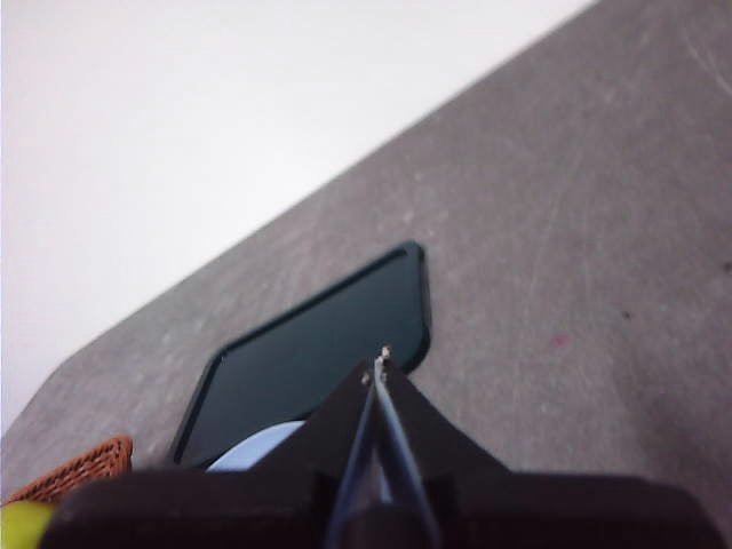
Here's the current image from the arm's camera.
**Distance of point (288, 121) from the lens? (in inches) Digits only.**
30.4

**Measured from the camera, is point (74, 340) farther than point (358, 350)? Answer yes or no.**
Yes

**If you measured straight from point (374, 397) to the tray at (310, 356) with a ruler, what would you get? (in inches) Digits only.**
13.2

